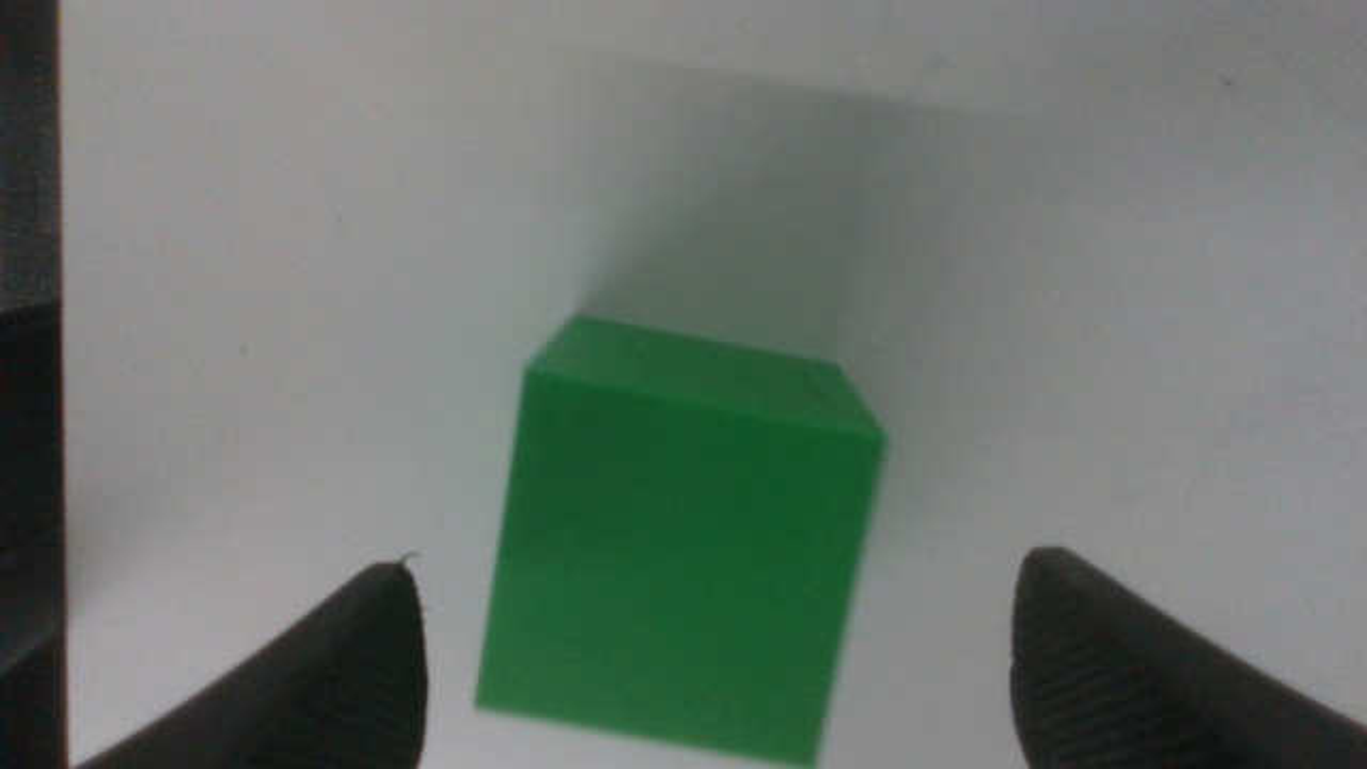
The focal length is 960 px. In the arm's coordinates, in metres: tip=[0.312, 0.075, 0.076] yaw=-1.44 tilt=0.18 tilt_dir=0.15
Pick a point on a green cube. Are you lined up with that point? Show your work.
Green cube: pixel (680, 560)
Where the gripper would land: (721, 581)
Offset right in the picture ≈ -0.006 m
Offset up in the picture ≈ 0.003 m
Picture right, in the arm's axes = (cos(yaw), sin(yaw)) = (cos(-1.44), sin(-1.44)) = (0.130, -0.991)
Picture up, in the arm's axes = (-sin(yaw), cos(yaw)) = (0.991, 0.130)
Move = offset right × picture right + offset up × picture up = -0.006 × (0.130, -0.991) + 0.003 × (0.991, 0.130) = (0.002, 0.006) m
Target = tip + move = (0.312, 0.075) + (0.002, 0.006) = (0.314, 0.081) m
Length of the move = √(0.002² + 0.006²) = 0.006 m
Lined up (within 0.02 m)? 0.006 < 0.02, so yes
